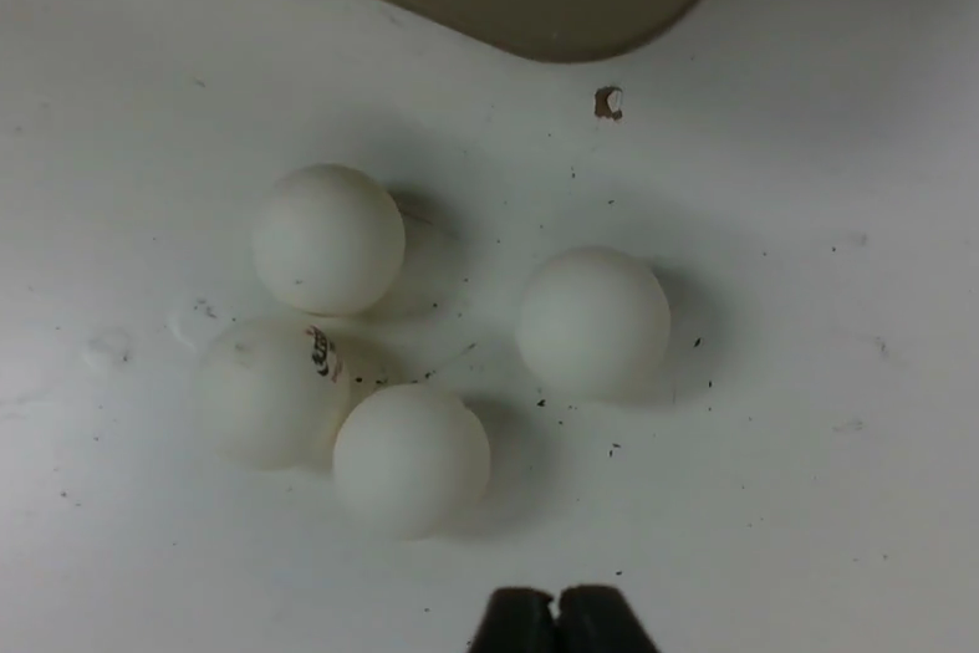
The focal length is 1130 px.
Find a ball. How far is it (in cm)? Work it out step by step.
Pixel: (327, 233)
Edge pixels: (303, 311), (356, 170)
Size in pixels = √((356 - 303)² + (311 - 170)²) = 151 px
Actual size ≈ 3.9 cm
Distance = focal length × actual size / size in pixels = 1130 × 3.9 / 151 = 29.2 cm
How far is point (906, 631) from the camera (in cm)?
30.0
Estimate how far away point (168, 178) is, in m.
0.324
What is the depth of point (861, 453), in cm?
30.6
